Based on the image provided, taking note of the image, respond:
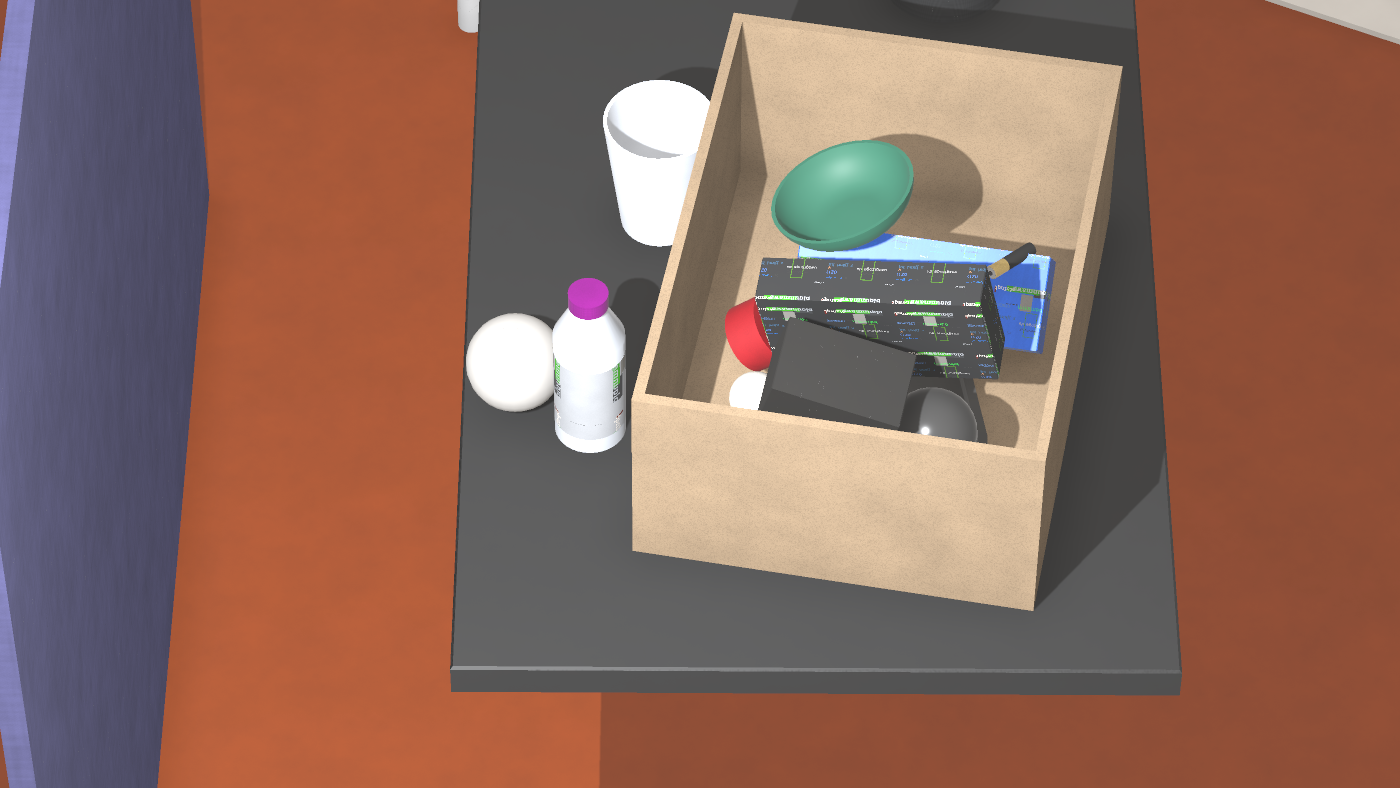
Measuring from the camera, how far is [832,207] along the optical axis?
4.040 m

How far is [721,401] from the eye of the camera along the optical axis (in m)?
4.053

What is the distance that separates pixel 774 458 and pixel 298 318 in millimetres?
1479

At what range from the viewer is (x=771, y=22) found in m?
4.084

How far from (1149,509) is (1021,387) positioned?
0.149 metres

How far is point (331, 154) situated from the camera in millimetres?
5401

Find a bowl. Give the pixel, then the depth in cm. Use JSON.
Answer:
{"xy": [844, 195], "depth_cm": 404.5}

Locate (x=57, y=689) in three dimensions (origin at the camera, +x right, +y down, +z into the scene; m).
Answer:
(-0.494, 0.227, 4.112)

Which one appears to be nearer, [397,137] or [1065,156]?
[1065,156]

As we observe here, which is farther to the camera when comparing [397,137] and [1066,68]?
[397,137]

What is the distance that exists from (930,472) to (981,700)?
1144mm

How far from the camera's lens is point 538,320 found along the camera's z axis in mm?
4024

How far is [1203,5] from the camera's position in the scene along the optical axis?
218.30 inches

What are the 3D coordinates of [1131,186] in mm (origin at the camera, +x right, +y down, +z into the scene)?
(339, -163, 4206)

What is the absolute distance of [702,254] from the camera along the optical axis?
4.050 m

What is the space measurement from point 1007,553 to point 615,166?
0.468m

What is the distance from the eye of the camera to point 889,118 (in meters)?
4.133

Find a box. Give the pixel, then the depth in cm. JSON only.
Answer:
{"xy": [836, 377], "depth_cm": 387.9}

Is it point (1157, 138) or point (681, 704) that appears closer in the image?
point (681, 704)
